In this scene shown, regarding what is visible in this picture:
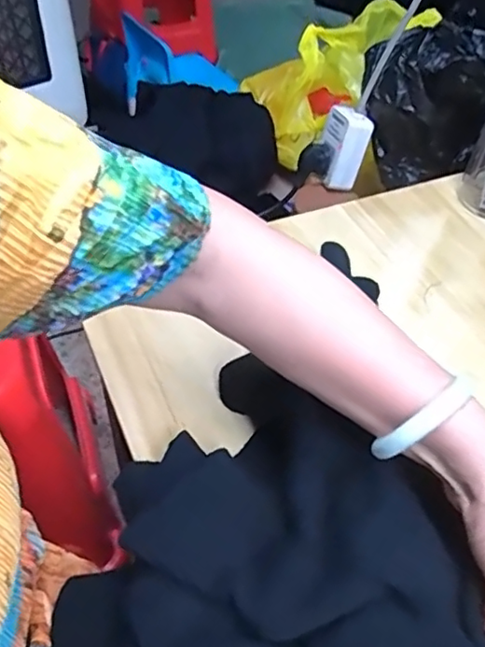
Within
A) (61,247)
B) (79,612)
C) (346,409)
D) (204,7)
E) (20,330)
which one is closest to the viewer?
(61,247)

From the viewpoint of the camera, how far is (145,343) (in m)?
0.52

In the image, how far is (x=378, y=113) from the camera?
0.70 meters

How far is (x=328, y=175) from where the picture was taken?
719 millimetres

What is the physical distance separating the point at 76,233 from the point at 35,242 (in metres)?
0.02

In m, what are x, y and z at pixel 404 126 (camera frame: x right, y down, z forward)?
(0.197, -0.239, 0.707)

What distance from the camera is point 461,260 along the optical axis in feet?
2.03

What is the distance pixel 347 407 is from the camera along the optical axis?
1.101ft

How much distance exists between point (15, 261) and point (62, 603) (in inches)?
12.44

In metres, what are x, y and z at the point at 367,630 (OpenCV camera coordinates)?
(0.067, 0.165, 0.309)

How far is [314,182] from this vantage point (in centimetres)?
73.3

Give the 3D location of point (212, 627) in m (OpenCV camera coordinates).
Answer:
(-0.017, 0.175, 0.335)

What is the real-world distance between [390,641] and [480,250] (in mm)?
449

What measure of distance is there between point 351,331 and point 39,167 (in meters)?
0.17

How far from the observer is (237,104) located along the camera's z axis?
93.5 centimetres

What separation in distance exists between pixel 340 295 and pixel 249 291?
2.00 inches

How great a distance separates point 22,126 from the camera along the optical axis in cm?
24.4

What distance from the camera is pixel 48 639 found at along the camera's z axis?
0.42 metres

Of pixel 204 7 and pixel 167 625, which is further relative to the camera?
pixel 204 7

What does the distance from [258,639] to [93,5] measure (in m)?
2.14

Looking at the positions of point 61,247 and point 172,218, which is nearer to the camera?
point 61,247

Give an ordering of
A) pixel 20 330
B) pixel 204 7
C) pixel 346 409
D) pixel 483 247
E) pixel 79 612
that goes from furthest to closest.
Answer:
pixel 204 7 → pixel 483 247 → pixel 79 612 → pixel 346 409 → pixel 20 330

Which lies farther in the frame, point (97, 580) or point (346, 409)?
point (97, 580)
